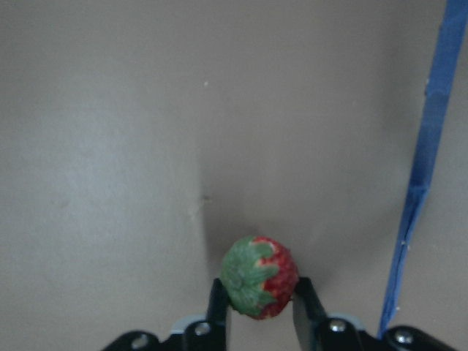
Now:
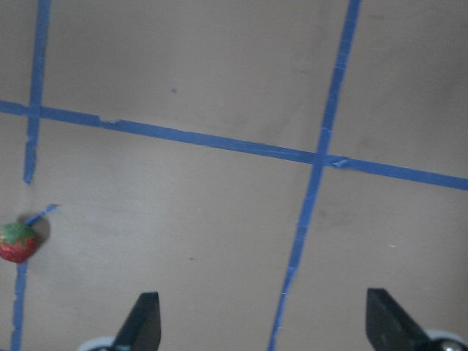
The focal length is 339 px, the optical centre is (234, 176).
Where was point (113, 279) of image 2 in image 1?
[48, 266]
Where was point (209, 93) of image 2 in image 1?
out of view
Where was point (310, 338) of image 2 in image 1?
[451, 319]
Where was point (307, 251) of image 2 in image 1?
[447, 151]
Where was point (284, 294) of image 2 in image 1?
[400, 245]
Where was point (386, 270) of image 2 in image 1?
out of view
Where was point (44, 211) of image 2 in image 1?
out of view
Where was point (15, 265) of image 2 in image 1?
out of view
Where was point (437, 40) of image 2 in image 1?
out of view
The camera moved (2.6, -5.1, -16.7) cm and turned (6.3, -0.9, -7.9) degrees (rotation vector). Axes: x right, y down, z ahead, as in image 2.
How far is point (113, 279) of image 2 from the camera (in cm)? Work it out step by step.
In image 1: (48, 266)
Lens distortion: small
Without the rotation = (48, 266) rotated by (-6.3, 0.9, 7.9) degrees = (36, 279)
Parallax in x = 36 - 113 = -77 px
Pixels from centre = 36 - 234 = -198 px
Depth = (focal length × move right - pixels from centre × move ahead) / parallax = (339 × 2.6 - (-198) × (-16.7)) / (-77) = (881.4 - 3306.6) / (-77) = -2425.2 / (-77) = 31.5 cm
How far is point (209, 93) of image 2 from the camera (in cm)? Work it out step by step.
In image 1: out of view, so can't triangulate
Estimated depth ≈ 28.4 cm
